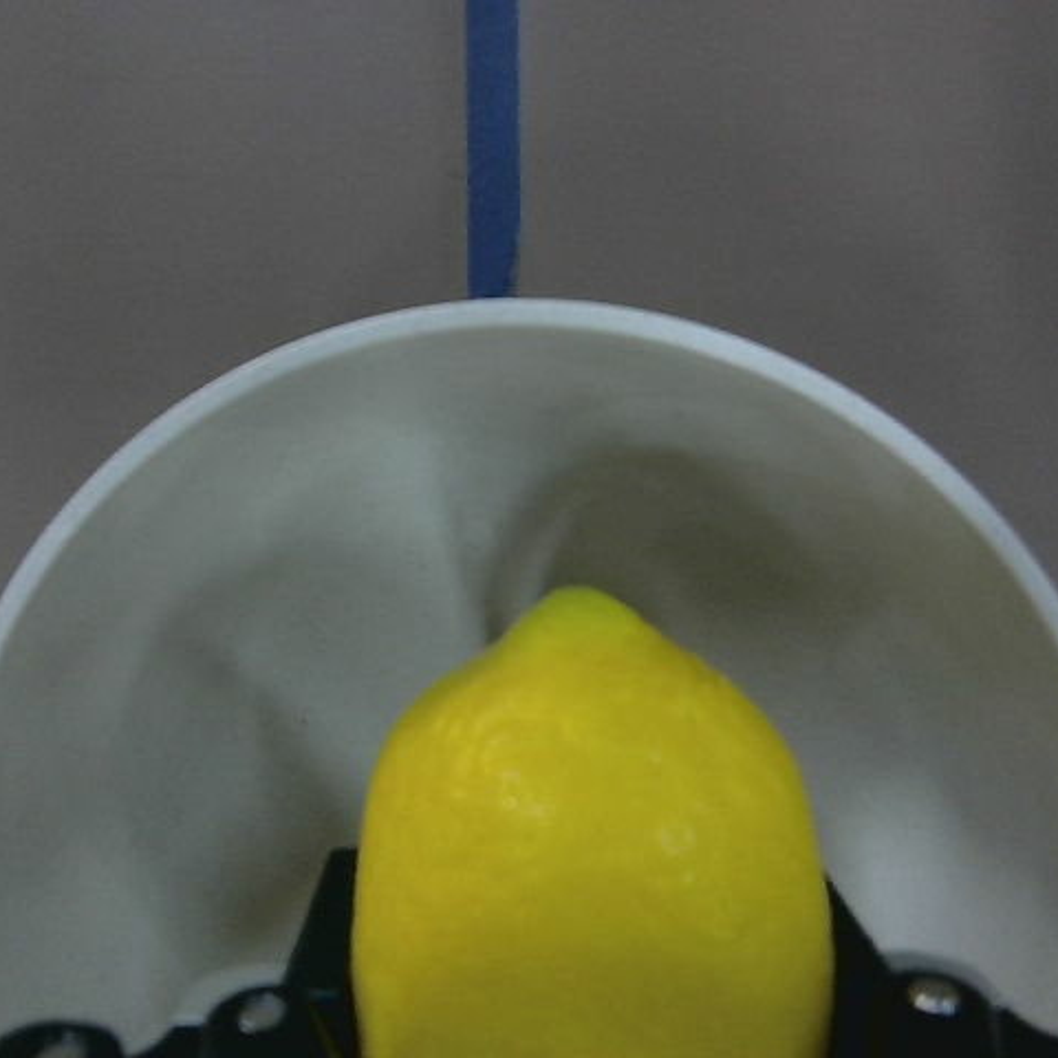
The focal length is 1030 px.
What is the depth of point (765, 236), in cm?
18.8
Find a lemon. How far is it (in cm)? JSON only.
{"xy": [589, 869], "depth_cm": 11.3}
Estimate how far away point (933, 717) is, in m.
0.166
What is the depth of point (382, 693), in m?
0.192
